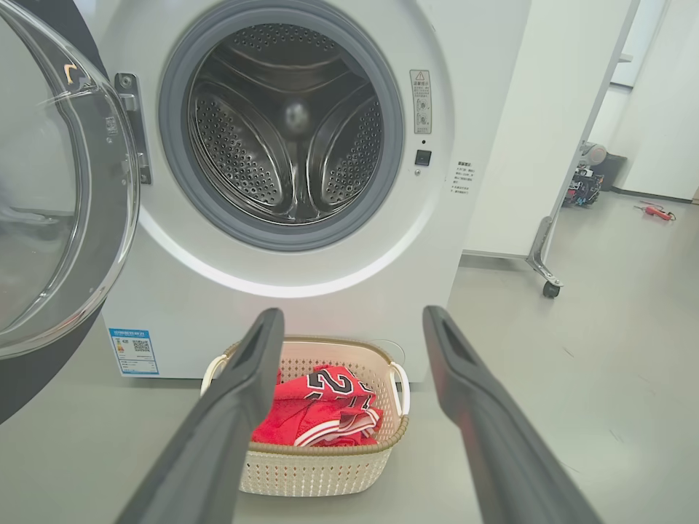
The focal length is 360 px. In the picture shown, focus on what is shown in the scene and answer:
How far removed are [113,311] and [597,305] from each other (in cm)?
137.4

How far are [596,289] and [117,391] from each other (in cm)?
149.2

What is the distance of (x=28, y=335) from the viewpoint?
11.55 inches

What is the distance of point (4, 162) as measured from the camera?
0.312 metres

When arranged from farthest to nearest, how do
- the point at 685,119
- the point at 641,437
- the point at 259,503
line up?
the point at 685,119
the point at 641,437
the point at 259,503

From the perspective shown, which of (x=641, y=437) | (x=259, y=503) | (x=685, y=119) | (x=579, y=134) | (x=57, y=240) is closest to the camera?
(x=57, y=240)

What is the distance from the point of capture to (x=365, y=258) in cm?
59.4

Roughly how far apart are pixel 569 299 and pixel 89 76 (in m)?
1.362

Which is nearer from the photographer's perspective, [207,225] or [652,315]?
[207,225]

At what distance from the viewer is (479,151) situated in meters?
0.519

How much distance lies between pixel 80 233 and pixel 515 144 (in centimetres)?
119.0

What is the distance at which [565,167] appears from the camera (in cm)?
118.2

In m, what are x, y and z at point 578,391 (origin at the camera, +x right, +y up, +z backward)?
(0.534, -0.303, -0.806)

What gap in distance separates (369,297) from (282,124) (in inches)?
17.81

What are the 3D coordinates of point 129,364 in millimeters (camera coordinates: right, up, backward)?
(-401, -187, -631)

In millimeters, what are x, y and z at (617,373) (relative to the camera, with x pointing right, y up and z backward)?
(680, -284, -876)

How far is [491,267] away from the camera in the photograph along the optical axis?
1.388 meters

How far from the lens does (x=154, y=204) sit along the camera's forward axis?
1.709ft

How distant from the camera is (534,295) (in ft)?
3.998

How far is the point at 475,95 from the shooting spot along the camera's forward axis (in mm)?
486

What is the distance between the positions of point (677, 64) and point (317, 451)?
11.812 feet

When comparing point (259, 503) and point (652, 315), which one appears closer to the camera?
point (259, 503)

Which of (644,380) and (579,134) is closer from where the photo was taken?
(644,380)
